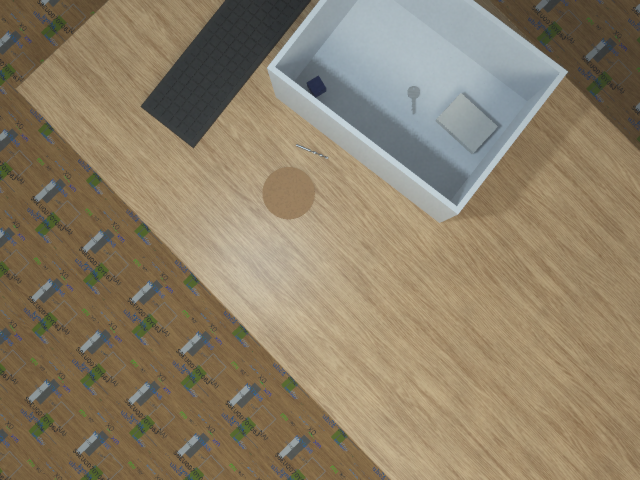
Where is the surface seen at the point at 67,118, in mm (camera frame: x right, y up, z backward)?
(-492, 237, -1539)

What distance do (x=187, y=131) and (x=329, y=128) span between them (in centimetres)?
28.9

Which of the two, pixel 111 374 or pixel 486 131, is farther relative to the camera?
pixel 111 374

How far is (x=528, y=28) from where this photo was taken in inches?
97.34

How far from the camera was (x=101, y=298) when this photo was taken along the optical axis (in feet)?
8.05

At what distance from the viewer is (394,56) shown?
1533mm

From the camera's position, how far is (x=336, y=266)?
1.52 metres

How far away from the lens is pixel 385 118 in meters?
1.53

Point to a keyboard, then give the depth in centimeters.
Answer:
(219, 64), 152.3 centimeters

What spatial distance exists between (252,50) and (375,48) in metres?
0.24

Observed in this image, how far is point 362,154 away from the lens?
1.43 meters

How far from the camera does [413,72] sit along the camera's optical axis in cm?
153.2

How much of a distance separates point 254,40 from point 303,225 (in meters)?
0.37

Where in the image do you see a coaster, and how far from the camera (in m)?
(288, 193), 1.524 m

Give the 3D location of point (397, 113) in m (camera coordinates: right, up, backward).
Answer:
(0.150, 0.245, -1.529)

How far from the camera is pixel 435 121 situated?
5.010 feet

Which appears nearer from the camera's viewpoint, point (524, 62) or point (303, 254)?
point (524, 62)

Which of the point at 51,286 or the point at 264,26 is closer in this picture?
the point at 264,26

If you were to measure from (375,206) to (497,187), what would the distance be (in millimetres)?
238
